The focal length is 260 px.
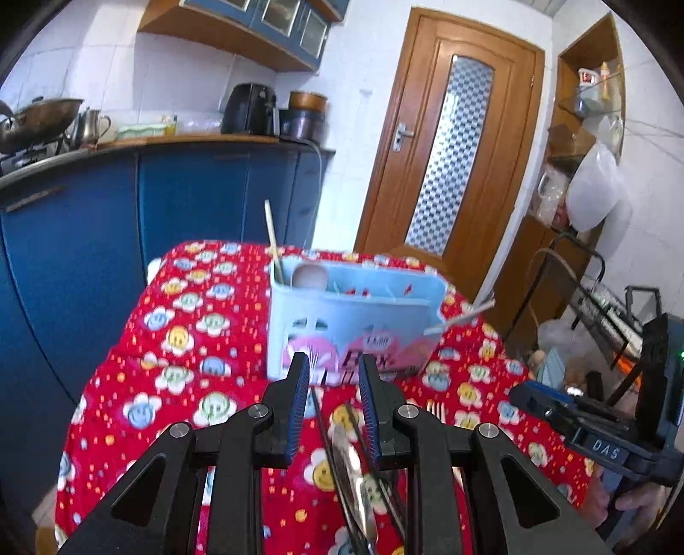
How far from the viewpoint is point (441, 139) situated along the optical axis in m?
1.233

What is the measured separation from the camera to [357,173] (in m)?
1.485

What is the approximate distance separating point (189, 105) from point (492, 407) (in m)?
1.500

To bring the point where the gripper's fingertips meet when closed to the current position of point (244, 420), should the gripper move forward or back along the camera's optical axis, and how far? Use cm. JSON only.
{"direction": "back", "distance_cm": 5.9}

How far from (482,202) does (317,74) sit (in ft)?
4.246

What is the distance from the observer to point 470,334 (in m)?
0.392

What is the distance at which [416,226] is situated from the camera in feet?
4.979

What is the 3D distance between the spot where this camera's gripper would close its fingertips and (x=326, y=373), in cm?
13.4

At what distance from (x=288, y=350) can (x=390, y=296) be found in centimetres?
13.2

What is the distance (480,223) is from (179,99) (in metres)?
1.732

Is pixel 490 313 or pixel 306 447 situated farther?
pixel 490 313

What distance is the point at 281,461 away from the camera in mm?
64

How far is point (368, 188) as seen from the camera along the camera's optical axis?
4.930 ft

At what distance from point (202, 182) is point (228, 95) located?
0.860m

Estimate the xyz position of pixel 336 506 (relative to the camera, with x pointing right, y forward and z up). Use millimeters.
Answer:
(0, 153, -164)

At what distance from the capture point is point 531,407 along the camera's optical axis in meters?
0.140

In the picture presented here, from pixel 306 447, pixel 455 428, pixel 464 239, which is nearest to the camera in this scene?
pixel 455 428

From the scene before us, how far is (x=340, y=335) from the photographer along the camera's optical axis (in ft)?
0.762

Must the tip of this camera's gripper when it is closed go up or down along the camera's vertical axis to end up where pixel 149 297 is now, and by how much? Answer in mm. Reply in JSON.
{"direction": "up", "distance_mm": 28}

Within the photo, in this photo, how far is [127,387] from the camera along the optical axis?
186mm

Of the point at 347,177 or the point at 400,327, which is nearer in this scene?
the point at 400,327

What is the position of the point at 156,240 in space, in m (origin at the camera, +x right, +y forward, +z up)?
(-0.498, 0.599, 0.144)

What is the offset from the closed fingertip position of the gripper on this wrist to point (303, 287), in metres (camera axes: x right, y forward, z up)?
(-0.025, 0.075, 0.038)

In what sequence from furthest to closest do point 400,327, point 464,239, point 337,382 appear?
point 464,239, point 337,382, point 400,327

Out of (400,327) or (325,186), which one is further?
(325,186)

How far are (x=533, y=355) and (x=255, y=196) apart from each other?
1.081 meters

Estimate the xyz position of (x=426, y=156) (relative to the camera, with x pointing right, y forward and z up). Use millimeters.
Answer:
(512, 1305, 779)
